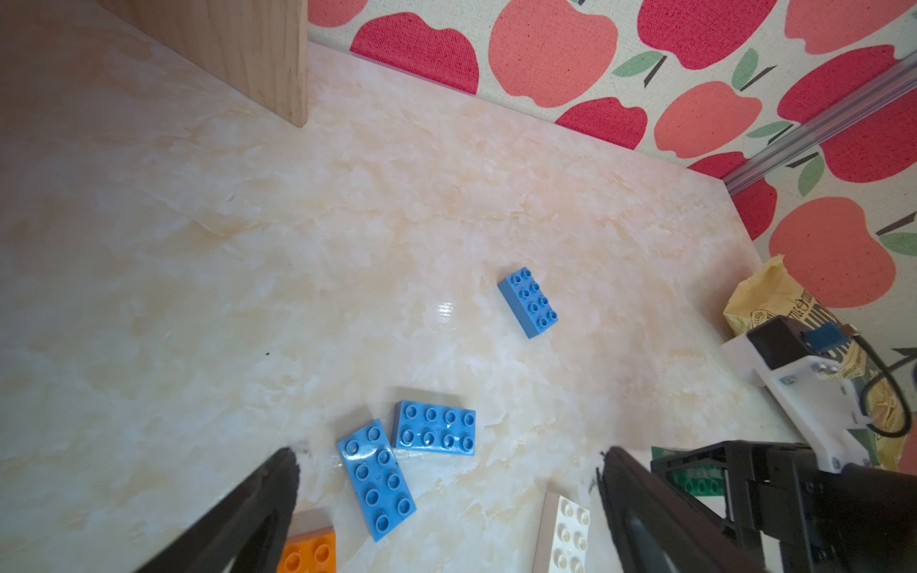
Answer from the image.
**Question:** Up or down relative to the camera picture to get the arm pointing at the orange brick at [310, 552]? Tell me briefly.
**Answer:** Shift down.

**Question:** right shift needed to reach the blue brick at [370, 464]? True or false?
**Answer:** False.

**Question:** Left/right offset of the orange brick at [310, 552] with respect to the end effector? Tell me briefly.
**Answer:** My estimate is 8.7 cm left.

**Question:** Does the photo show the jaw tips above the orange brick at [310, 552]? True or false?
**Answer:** True.

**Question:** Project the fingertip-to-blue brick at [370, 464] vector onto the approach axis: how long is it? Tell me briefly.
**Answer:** About 8.3 cm, forward only.

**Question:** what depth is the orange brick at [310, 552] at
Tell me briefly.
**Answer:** The depth is 19.4 cm.

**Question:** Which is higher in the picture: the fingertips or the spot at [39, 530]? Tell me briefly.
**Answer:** The fingertips are higher in the picture.

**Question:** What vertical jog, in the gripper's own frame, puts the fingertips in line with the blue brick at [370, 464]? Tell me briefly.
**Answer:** A correction of 12.0 cm down.

